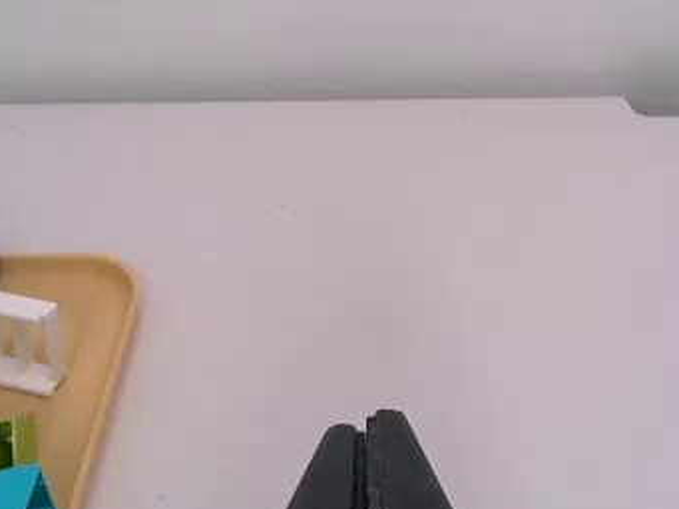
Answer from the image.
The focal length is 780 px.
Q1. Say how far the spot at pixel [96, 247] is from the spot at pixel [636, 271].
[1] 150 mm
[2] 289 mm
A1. 2

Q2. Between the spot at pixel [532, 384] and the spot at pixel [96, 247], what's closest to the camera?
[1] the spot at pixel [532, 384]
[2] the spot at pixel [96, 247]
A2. 1

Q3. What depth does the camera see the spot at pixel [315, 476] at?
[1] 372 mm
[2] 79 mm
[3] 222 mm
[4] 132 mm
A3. 2

